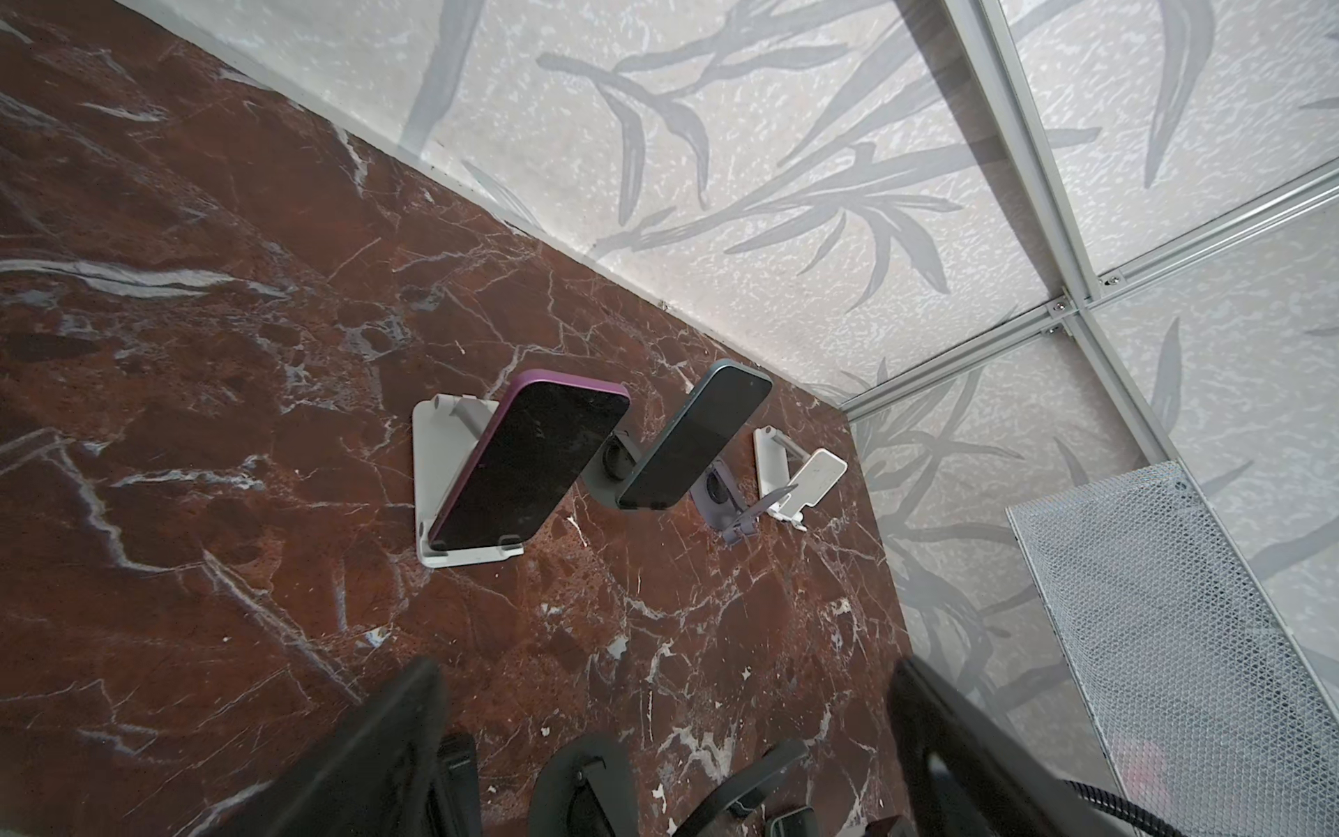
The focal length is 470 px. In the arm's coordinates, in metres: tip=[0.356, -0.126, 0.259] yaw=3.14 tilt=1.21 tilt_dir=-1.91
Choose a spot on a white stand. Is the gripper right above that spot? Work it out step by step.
White stand: at (453, 416)
Where the gripper would land: (344, 743)
Gap right in the picture ≈ 0.003 m
Gap up in the picture ≈ 0.188 m
Picture right, in the arm's axes = (cos(yaw), sin(yaw)) = (cos(3.14), sin(3.14)) = (-1.000, 0.002)
Picture up, in the arm's axes = (-sin(yaw), cos(yaw)) = (-0.002, -1.000)
Move = gap right · picture right + gap up · picture up = 0.003 · (-1.000, 0.002) + 0.188 · (-0.002, -1.000) = (-0.003, -0.188) m
New position = tip + move = (0.356, -0.126) + (-0.003, -0.188) = (0.353, -0.314) m
Length of the move = √((-0.003)² + (-0.188)²) = 0.188 m
Lined up (within 0.02 m)? 0.188 ≥ 0.02, so no
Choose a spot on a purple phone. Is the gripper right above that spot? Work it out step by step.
Purple phone: at (555, 416)
Where the gripper would land: (344, 743)
Gap right in the picture ≈ 0.023 m
Gap up in the picture ≈ 0.131 m
Picture right, in the arm's axes = (cos(yaw), sin(yaw)) = (cos(3.14), sin(3.14)) = (-1.000, 0.002)
Picture up, in the arm's axes = (-sin(yaw), cos(yaw)) = (-0.002, -1.000)
Move = gap right · picture right + gap up · picture up = 0.023 · (-1.000, 0.002) + 0.131 · (-0.002, -1.000) = (-0.023, -0.131) m
New position = tip + move = (0.356, -0.126) + (-0.023, -0.131) = (0.333, -0.257) m
Length of the move = √((-0.023)² + (-0.131)²) = 0.133 m
Lined up (within 0.02 m)? 0.133 ≥ 0.02, so no
